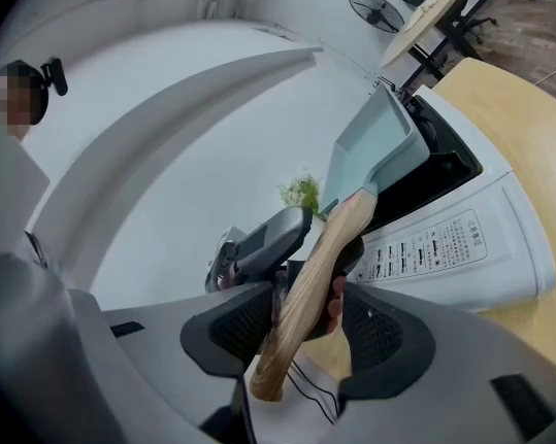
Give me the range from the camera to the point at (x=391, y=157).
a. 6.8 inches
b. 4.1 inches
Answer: b. 4.1 inches
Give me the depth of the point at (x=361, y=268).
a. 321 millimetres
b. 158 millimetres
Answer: b. 158 millimetres
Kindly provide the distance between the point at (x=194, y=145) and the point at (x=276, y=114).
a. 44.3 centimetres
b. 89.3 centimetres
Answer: a. 44.3 centimetres
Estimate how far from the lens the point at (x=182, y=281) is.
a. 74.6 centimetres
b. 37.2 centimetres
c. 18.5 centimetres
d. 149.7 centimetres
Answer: b. 37.2 centimetres
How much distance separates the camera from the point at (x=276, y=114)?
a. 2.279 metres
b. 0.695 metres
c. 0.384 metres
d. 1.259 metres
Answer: b. 0.695 metres
